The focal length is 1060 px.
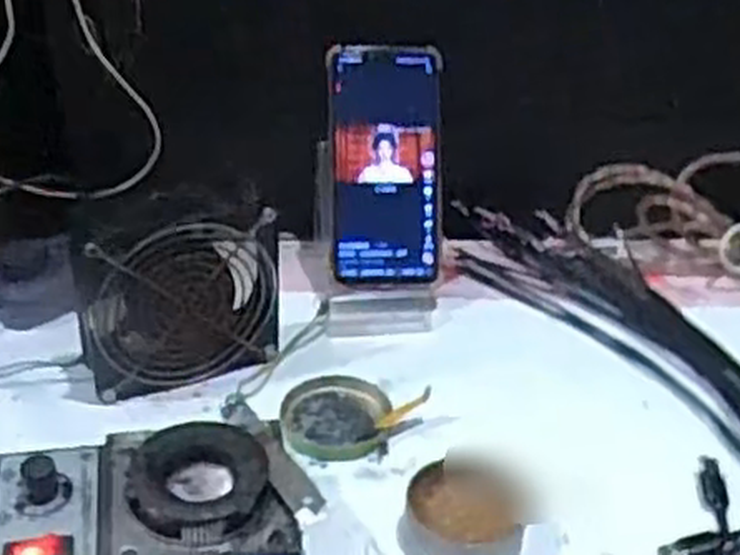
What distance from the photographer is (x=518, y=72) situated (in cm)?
83.7

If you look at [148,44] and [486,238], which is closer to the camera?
[148,44]

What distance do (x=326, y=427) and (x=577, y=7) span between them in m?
0.398

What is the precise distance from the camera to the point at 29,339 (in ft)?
2.269

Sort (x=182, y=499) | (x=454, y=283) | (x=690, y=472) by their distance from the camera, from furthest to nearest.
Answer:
(x=454, y=283) > (x=690, y=472) > (x=182, y=499)

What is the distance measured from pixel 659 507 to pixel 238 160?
381mm

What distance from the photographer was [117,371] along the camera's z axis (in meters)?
0.631

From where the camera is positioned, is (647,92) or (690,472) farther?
(647,92)

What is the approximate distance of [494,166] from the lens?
2.789ft

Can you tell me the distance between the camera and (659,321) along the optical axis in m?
0.732

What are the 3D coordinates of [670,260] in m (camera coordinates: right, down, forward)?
(0.224, -0.013, 0.793)

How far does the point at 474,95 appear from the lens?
2.753 ft

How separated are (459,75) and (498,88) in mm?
32

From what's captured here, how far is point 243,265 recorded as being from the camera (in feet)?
2.107

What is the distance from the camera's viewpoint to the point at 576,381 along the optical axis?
2.212ft

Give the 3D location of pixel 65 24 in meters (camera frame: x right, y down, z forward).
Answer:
(-0.200, -0.166, 0.688)

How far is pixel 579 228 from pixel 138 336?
13.76 inches

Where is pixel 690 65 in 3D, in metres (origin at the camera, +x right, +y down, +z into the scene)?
(0.243, -0.160, 0.808)

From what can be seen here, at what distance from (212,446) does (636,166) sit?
1.360 feet

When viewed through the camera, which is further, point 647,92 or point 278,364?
point 647,92

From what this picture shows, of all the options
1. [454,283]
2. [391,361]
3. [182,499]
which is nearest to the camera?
[182,499]

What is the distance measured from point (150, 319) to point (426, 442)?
7.03 inches

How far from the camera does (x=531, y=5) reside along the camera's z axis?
0.822 m
